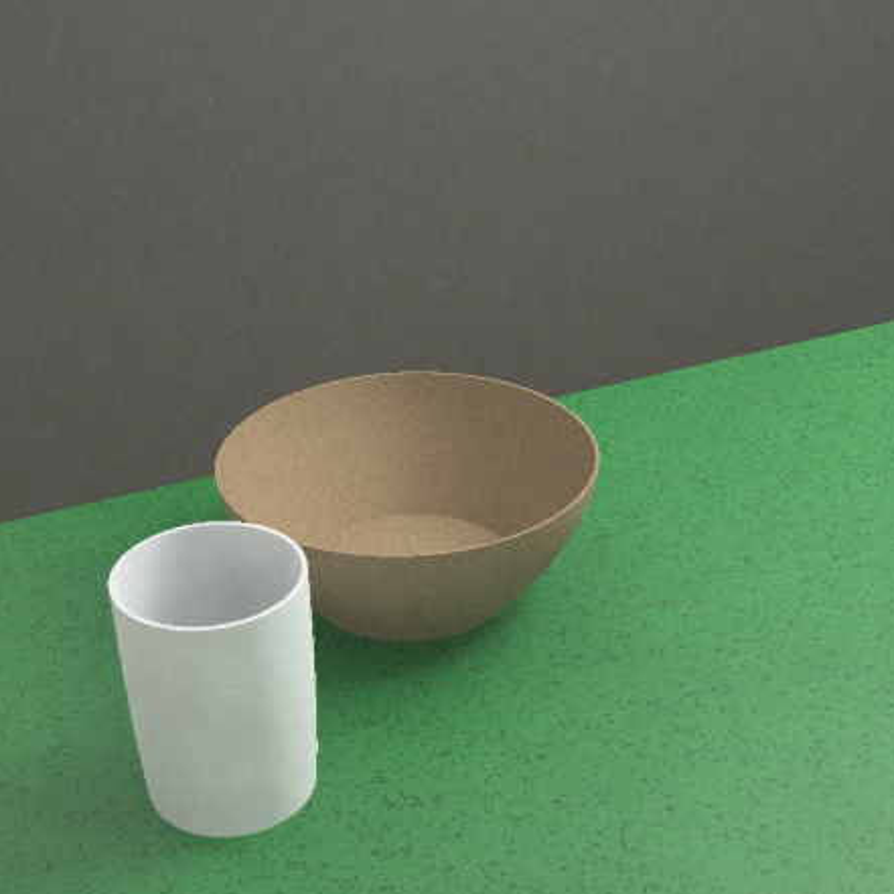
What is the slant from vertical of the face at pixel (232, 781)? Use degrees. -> 3 deg
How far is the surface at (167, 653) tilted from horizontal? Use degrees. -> 90 deg
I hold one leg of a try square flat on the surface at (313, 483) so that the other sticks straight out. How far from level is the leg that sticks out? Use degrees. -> 33 deg
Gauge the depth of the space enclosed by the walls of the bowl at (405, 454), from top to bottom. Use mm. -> 66 mm
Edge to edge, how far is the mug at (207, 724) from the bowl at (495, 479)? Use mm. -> 12 mm
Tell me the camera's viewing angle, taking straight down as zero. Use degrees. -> 62 deg
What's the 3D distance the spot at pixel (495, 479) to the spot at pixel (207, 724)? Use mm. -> 267 mm
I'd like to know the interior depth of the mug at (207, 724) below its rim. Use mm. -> 98 mm
